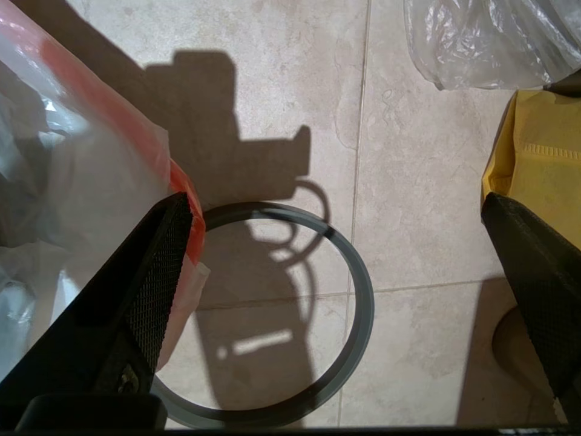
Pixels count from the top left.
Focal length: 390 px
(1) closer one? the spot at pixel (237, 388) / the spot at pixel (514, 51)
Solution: Of the spot at pixel (237, 388) and the spot at pixel (514, 51), nearest the camera position is the spot at pixel (514, 51).
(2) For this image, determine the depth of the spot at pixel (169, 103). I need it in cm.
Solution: Measured from the camera, the spot at pixel (169, 103) is 34.0 cm away.
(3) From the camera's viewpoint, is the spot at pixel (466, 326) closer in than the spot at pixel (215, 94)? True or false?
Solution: false
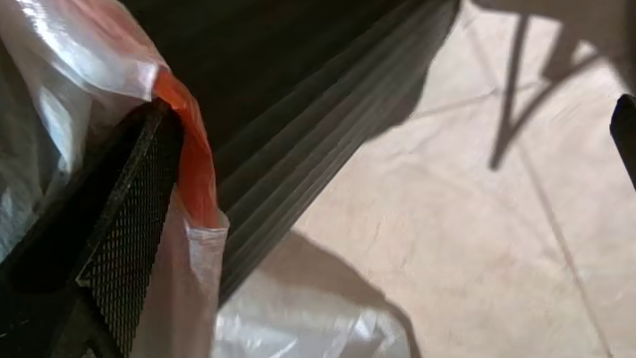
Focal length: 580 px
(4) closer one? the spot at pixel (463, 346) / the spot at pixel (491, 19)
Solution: Of the spot at pixel (463, 346) and the spot at pixel (491, 19), nearest the camera position is the spot at pixel (491, 19).
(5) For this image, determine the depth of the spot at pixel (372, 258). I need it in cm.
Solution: Measured from the camera, the spot at pixel (372, 258) is 47.5 cm away.
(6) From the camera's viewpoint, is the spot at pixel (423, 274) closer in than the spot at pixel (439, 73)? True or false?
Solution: false
